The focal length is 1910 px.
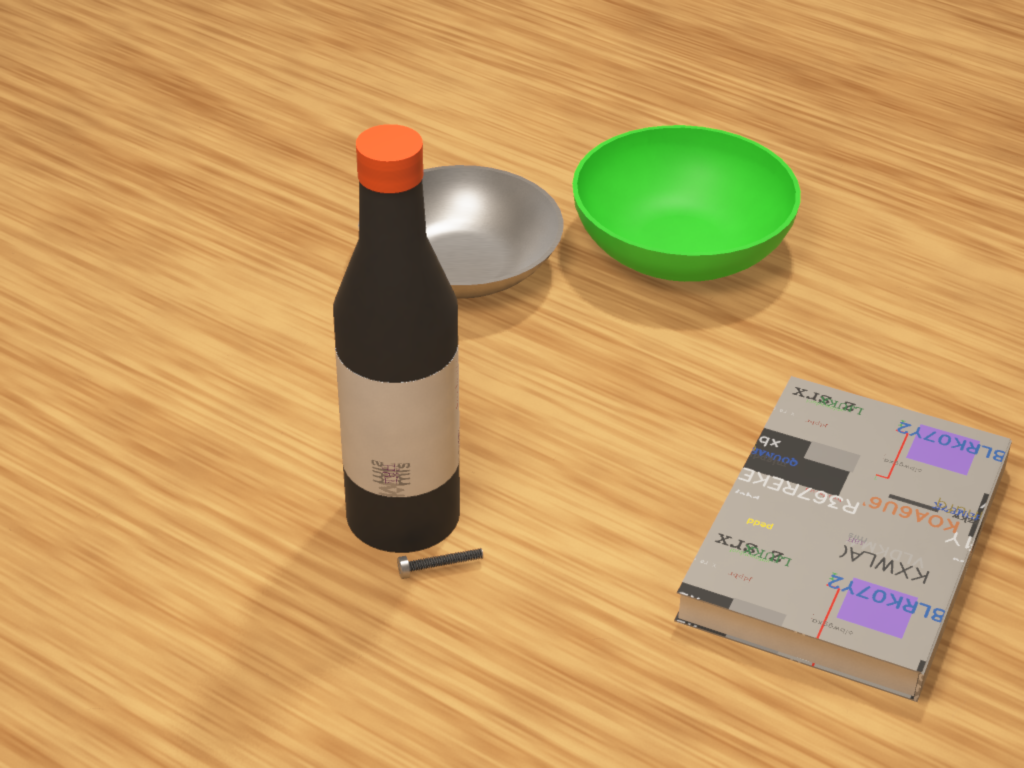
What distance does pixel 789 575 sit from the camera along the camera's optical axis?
3.098 feet

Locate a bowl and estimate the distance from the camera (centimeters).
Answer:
(685, 201), 121.4 centimeters

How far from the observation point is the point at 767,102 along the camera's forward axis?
131.5 cm

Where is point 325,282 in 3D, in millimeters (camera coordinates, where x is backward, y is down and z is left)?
(-1156, -61, 113)

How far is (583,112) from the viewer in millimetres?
1303

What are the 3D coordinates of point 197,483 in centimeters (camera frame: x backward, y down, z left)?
(-102.1, 5.3, 16.8)

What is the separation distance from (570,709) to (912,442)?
251mm

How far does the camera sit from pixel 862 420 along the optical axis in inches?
40.67

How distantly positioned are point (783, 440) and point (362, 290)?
10.33 inches

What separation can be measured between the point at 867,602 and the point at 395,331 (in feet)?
0.872

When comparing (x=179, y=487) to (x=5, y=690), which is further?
(x=179, y=487)

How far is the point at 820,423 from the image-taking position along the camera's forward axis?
103.1cm

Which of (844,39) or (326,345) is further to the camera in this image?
(844,39)

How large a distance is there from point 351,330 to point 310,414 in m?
0.175

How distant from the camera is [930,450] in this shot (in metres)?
1.015

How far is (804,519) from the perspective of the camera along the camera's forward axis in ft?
3.197

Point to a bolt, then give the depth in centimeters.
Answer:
[436, 561], 96.8 centimeters

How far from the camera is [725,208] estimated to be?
120.6 centimetres

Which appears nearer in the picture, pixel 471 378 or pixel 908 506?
pixel 908 506
